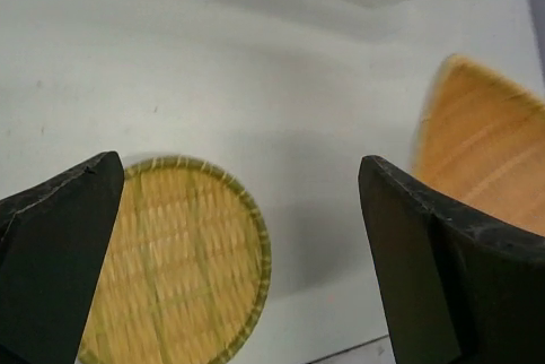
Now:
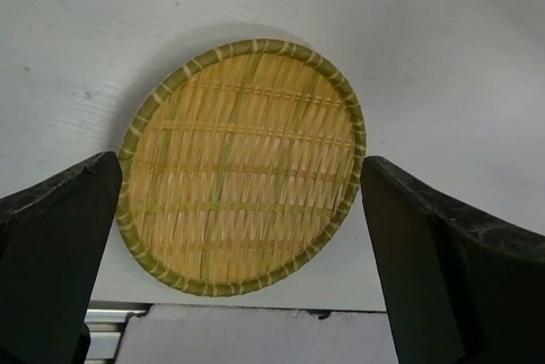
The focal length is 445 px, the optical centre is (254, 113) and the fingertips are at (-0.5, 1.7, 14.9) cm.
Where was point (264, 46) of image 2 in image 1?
[138, 169]
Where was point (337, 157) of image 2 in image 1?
[241, 226]
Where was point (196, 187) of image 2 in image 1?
[134, 297]
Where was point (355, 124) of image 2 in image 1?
[241, 195]
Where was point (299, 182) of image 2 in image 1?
[220, 259]
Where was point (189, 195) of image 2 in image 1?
[130, 306]
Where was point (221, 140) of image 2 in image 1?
[139, 252]
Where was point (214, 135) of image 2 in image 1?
[131, 250]
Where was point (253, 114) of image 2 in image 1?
[155, 221]
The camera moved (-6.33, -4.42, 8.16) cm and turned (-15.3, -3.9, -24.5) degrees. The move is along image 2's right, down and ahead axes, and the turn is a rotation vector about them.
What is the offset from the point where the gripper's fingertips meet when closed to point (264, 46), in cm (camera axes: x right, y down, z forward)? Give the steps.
Same point in image 1: (138, 169)
Lens distortion: small
Without the rotation = (138, 169) rotated by (15.3, 3.9, 24.5) degrees = (180, 6)
Parallax in x = 180 - 264 = -84 px
Pixels from centre = 180 - 254 = -74 px
Depth = (focal length * move right - pixels from centre * move ahead) / parallax = (445 * (-6.33) - (-74) * 8.16) / (-84) = (-2816.85 - (-603.84)) / (-84) = -2213.01 / (-84) = 26.3 cm
Right of the camera = (x - centre x) * depth / focal length = (264 - 254) * 26.3 / 445 = 0.6 cm
Down from the camera = (y - centre y) * depth / focal length = (46 - 113) * 26.3 / 445 = -4.0 cm
From the fingertips = (right, down, depth) - fingertips = (0.6, -4.0, 26.3) - (-0.5, 1.7, 14.9) = (1.1, -5.7, 11.4) cm
Would the fingertips close on that exact spot? no
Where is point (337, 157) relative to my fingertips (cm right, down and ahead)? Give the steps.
Same point in image 1: (241, 226)
Lens distortion: small
Without the rotation = (241, 226) rotated by (15.3, 3.9, 24.5) degrees = (251, 100)
Parallax in x = 251 - 337 = -86 px
Pixels from centre = 251 - 254 = -3 px
Depth = (focal length * move right - pixels from centre * move ahead) / parallax = (445 * (-6.33) - (-3) * 8.16) / (-86) = (-2816.85 - (-24.48)) / (-86) = -2792.37 / (-86) = 32.5 cm
Right of the camera = (x - centre x) * depth / focal length = (337 - 254) * 32.5 / 445 = 6.1 cm
Down from the camera = (y - centre y) * depth / focal length = (157 - 113) * 32.5 / 445 = 3.2 cm
From the fingertips = (right, down, depth) - fingertips = (6.1, 3.2, 32.5) - (-0.5, 1.7, 14.9) = (6.6, 1.5, 17.6) cm
Would the fingertips close on that exact spot? no
